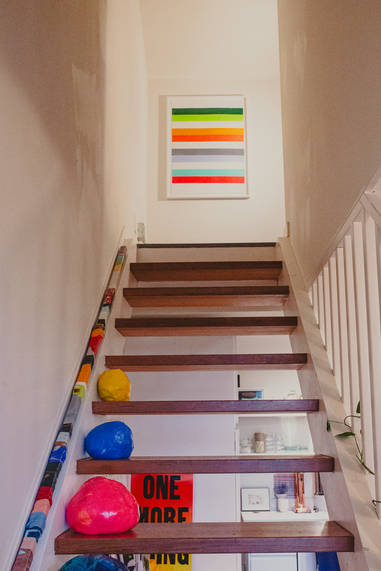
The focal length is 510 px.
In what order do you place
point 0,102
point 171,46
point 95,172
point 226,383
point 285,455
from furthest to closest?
point 171,46
point 226,383
point 95,172
point 285,455
point 0,102

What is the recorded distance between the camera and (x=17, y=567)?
1198mm

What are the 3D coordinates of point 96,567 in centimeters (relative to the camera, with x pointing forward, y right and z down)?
(120, -22, 67)

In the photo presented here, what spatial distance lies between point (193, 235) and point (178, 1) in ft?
6.34

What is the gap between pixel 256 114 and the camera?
4949 mm

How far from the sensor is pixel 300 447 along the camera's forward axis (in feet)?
16.4

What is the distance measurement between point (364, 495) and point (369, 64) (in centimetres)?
123

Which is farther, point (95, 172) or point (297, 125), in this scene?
point (297, 125)

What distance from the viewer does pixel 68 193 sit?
72.4 inches

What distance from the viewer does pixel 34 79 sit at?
1.47 metres

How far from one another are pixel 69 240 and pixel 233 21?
11.4ft

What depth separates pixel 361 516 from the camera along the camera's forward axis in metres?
1.36

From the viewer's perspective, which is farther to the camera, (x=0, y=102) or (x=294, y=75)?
(x=294, y=75)

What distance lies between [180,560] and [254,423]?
1.70 m

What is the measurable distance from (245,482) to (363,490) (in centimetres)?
366

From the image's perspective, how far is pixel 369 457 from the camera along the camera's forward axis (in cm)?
151

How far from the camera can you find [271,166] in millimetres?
4839

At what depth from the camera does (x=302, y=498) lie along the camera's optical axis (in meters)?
4.75

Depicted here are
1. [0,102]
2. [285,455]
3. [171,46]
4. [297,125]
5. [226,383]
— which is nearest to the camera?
[0,102]

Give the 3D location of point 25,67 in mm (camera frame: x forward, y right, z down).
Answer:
(1399, -438, -580)

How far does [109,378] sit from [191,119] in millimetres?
3535

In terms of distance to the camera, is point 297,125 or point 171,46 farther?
point 171,46

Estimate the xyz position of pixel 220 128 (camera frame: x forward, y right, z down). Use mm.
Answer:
(4911, 283, -1490)
